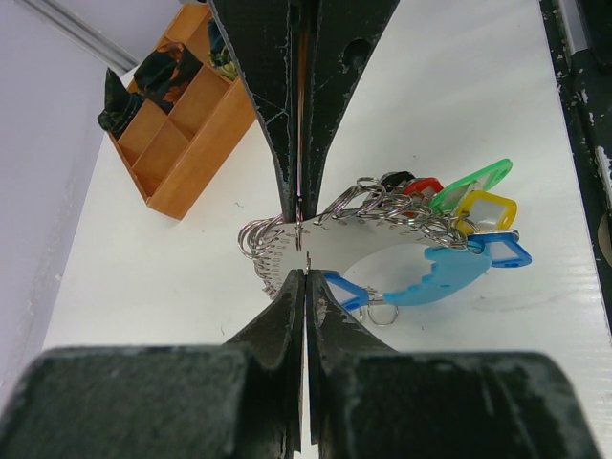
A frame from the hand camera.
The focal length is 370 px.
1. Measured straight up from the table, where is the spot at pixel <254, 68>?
21.3cm
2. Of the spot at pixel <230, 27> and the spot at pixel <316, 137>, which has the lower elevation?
the spot at pixel <316, 137>
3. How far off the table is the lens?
26.7cm
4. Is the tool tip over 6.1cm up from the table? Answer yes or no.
yes
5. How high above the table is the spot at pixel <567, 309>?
0.0cm
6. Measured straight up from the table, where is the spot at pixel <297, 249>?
14.2cm
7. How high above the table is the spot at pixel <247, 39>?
22.0cm
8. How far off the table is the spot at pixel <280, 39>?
21.5cm
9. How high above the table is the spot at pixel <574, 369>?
0.0cm
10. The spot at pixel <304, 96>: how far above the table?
19.7cm
